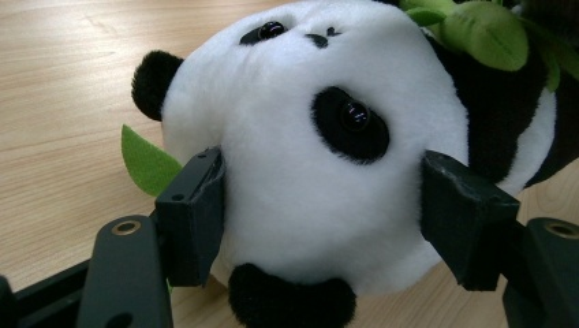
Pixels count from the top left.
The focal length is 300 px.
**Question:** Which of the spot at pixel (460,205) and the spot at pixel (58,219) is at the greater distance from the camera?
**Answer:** the spot at pixel (58,219)

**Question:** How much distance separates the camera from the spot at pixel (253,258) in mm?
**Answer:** 98 millimeters

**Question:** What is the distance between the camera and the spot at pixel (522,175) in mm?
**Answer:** 108 millimeters

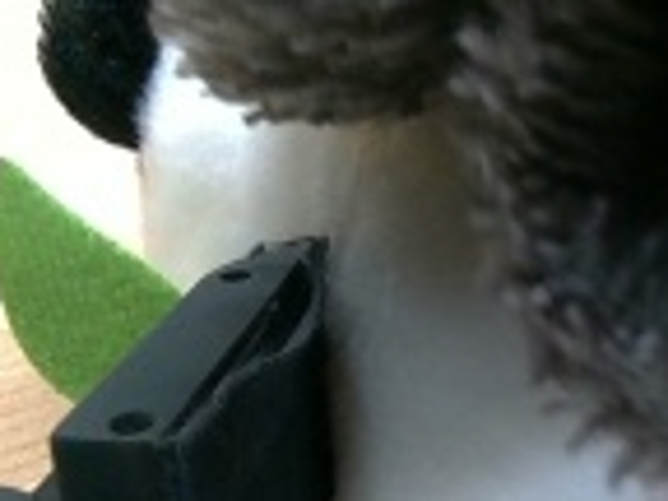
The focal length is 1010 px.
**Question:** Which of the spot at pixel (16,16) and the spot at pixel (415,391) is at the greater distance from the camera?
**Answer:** the spot at pixel (16,16)

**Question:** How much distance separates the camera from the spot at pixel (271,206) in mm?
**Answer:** 104 millimeters

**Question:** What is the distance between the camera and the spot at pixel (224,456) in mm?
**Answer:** 76 millimeters

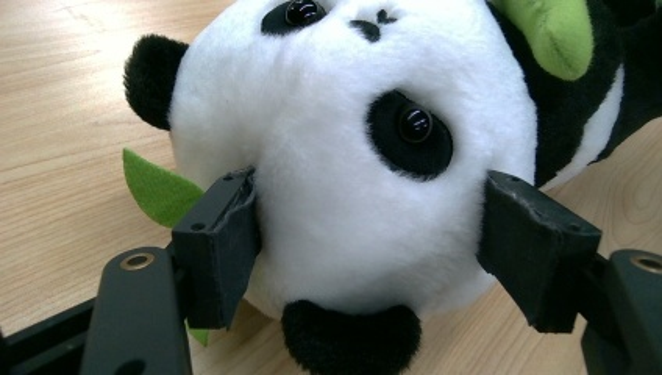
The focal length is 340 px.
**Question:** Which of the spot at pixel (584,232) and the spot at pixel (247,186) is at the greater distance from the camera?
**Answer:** the spot at pixel (247,186)

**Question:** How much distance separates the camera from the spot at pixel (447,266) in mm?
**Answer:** 89 millimeters

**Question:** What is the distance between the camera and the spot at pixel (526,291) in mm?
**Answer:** 73 millimeters

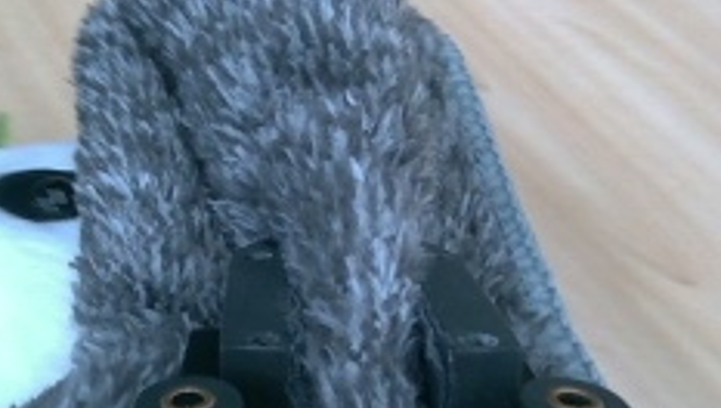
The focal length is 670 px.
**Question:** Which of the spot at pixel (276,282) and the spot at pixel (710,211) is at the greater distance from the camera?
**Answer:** the spot at pixel (710,211)

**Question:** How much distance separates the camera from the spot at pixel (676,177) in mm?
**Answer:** 244 millimeters

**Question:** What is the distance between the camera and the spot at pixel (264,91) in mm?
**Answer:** 96 millimeters

